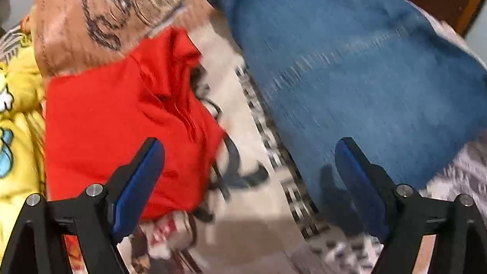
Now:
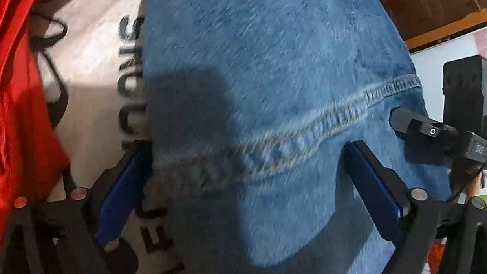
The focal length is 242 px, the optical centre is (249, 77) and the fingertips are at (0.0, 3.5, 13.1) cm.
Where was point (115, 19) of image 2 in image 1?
[231, 71]
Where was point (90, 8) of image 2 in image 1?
[217, 73]
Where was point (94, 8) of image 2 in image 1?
[218, 72]
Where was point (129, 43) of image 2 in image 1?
[245, 79]
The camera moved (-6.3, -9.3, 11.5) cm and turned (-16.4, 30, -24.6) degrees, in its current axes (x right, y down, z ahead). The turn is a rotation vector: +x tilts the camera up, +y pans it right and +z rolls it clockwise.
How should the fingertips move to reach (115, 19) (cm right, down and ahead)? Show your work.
Same point in image 1: (231, 71)
Lens distortion: too large to triangulate
Depth ≈ 12.0 cm
Right of the camera ≈ -7.6 cm
Down from the camera ≈ -3.3 cm
Offset = (right, down, depth) - fingertips = (-7.6, -3.3, 12.0) - (0.0, 3.5, 13.1) = (-7.6, -6.8, -1.1) cm
Between the fingers? no
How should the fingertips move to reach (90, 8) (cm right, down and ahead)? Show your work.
Same point in image 1: (217, 73)
Lens distortion: too large to triangulate
Depth ≈ 11.8 cm
Right of the camera ≈ -9.5 cm
Down from the camera ≈ -4.1 cm
Offset = (right, down, depth) - fingertips = (-9.5, -4.1, 11.8) - (0.0, 3.5, 13.1) = (-9.5, -7.6, -1.3) cm
Between the fingers? no
